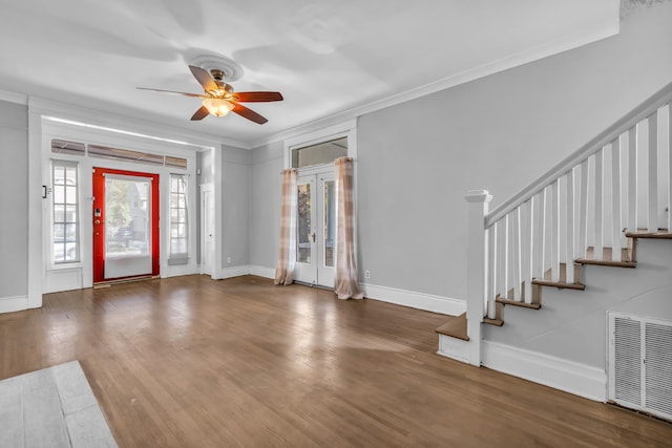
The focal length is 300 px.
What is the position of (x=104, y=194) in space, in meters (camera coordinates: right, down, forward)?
(-4.21, -0.53, 5.49)

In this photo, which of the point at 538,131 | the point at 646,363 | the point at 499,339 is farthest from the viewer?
the point at 538,131

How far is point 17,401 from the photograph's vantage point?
6.59ft

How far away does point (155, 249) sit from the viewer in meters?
6.14

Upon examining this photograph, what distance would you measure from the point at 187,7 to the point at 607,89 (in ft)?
12.1

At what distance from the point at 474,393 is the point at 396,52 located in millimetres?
3116

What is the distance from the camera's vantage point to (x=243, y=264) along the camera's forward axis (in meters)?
6.59

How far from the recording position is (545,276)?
7.97 ft

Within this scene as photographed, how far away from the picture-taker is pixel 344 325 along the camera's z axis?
342 cm

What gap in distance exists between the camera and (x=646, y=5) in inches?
99.9

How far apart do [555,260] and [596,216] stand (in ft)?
1.27

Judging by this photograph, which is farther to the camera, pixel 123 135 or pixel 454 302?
pixel 123 135

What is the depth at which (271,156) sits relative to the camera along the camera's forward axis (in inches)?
245

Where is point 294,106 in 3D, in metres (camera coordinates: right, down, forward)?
(-0.62, -1.75, 4.49)

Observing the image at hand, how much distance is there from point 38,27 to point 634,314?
201 inches

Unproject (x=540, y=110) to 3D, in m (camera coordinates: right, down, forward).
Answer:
(2.07, -1.15, 3.06)

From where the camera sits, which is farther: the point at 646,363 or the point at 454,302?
the point at 454,302

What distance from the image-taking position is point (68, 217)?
5113mm

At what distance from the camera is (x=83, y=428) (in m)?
1.75

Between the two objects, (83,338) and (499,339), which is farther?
(83,338)

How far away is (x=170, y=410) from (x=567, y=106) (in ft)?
13.6

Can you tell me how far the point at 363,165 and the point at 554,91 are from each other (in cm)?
241

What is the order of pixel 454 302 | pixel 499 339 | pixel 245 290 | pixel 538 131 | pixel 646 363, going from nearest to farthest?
pixel 646 363 → pixel 499 339 → pixel 538 131 → pixel 454 302 → pixel 245 290
